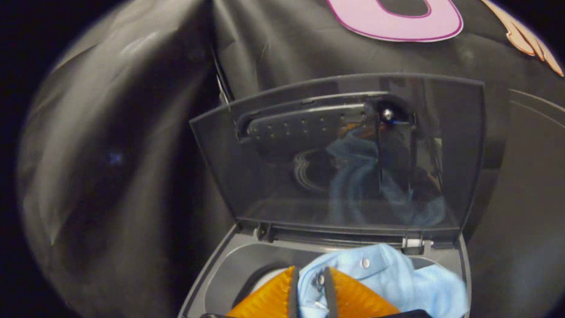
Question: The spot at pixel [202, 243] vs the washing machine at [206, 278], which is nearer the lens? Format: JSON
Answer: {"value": "washing machine at [206, 278]"}

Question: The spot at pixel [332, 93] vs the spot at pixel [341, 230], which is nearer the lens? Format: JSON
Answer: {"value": "spot at pixel [332, 93]"}

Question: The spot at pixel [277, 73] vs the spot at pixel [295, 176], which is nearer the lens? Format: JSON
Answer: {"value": "spot at pixel [295, 176]"}

